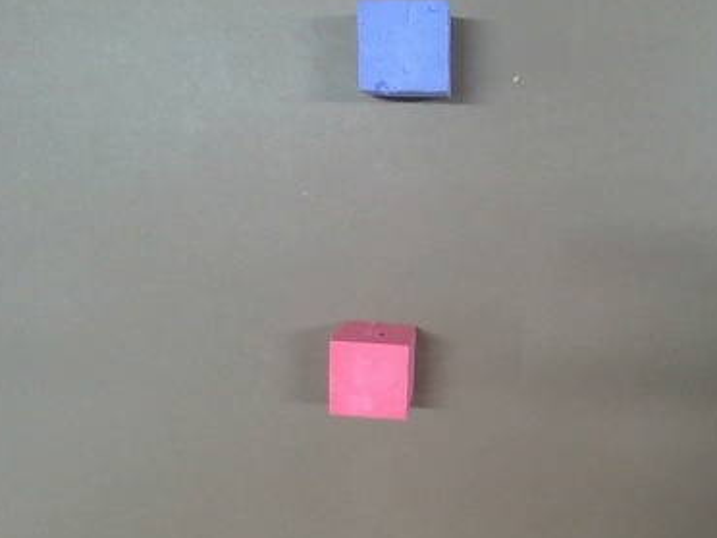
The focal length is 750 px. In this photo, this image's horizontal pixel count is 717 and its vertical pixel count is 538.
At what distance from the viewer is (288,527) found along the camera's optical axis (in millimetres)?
653

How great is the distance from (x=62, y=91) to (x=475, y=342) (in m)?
0.375

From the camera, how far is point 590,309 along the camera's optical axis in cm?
58.4

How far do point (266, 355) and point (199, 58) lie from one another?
0.774 ft

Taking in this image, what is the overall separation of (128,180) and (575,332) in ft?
1.233

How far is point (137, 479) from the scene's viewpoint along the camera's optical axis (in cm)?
66.6

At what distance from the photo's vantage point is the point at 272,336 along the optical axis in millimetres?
627

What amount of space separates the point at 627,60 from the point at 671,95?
1.67 inches

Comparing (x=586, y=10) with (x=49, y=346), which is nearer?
(x=586, y=10)

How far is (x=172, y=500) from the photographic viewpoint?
26.17 inches

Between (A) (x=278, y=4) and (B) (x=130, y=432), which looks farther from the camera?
(B) (x=130, y=432)

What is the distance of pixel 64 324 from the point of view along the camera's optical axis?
2.141 ft

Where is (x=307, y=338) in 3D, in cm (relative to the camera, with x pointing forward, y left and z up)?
(62.3, 4.1, -5.8)

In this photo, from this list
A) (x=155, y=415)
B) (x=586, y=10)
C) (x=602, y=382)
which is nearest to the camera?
(x=586, y=10)

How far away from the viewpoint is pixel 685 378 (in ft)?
1.904

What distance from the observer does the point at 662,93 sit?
1.809ft

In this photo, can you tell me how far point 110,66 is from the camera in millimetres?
612

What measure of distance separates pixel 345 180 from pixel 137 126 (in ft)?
0.545

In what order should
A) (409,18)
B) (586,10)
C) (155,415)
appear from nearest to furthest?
(409,18)
(586,10)
(155,415)

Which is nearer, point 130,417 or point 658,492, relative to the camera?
point 658,492

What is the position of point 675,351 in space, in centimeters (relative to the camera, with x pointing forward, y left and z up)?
(57.8, -25.8, -6.6)

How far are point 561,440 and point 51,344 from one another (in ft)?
1.431

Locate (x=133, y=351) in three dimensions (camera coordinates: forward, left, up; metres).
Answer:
(0.647, 0.185, -0.071)
